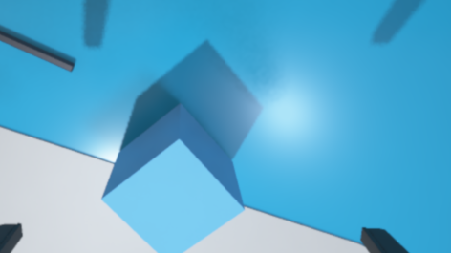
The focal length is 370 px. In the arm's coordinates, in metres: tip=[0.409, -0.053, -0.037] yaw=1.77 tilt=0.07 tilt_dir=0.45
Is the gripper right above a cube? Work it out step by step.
Cube: pixel (174, 185)
Going straight down, the gripper lands at: (189, 186)
Offset right in the picture ≈ -0.005 m
Offset up in the picture ≈ 0.001 m
Picture right, in the arm's axes = (cos(yaw), sin(yaw)) = (cos(1.77), sin(1.77)) = (-0.198, 0.980)
Picture up, in the arm's axes = (-sin(yaw), cos(yaw)) = (-0.980, -0.198)
Move = offset right · picture right + offset up · picture up = -0.005 · (-0.198, 0.980) + 0.001 · (-0.980, -0.198) = (0.000, -0.005) m
New position = tip + move = (0.409, -0.053) + (0.000, -0.005) = (0.409, -0.058) m
Length of the move = √(0.000² + (-0.005)²) = 0.005 m
Lined up (within 0.02 m)? 0.005 < 0.02, so yes
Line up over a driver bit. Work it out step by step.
Driver bit: pixel (6, 38)
Going straight down, the gripper lands at: (189, 186)
Offset right in the picture ≈ -0.074 m
Offset up in the picture ≈ 0.048 m
Picture right, in the arm's axes = (cos(yaw), sin(yaw)) = (cos(1.77), sin(1.77)) = (-0.198, 0.980)
Picture up, in the arm's axes = (-sin(yaw), cos(yaw)) = (-0.980, -0.198)
Move = offset right · picture right + offset up · picture up = -0.074 · (-0.198, 0.980) + 0.048 · (-0.980, -0.198) = (-0.032, -0.082) m
New position = tip + move = (0.409, -0.053) + (-0.032, -0.082) = (0.377, -0.135) m
Length of the move = √((-0.032)² + (-0.082)²) = 0.088 m
Lined up already (within 0.02 m)? 0.088 ≥ 0.02, so no
